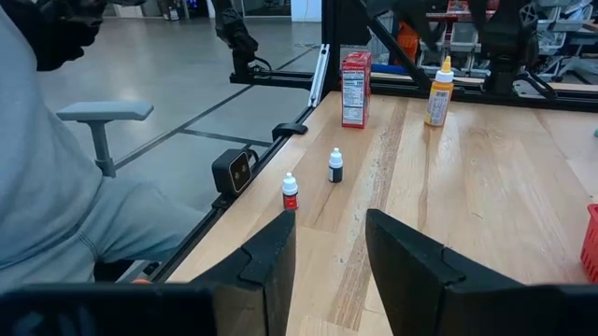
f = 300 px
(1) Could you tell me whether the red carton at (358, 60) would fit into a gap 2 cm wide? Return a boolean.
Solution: false
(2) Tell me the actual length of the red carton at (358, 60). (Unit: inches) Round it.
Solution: Maybe 5 in.
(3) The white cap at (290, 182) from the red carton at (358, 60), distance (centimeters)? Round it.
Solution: Somewhere around 27 cm.
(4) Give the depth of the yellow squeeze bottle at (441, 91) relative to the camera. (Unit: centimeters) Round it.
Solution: I'd estimate 52 cm.
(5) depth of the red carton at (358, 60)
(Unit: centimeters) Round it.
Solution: Approximately 50 cm.
